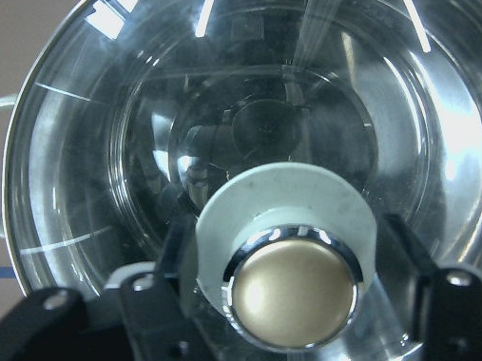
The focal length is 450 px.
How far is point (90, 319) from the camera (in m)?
0.101
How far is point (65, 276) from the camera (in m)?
0.200
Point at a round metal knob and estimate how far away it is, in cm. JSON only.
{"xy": [295, 296], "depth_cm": 13.4}
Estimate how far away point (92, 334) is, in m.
0.098
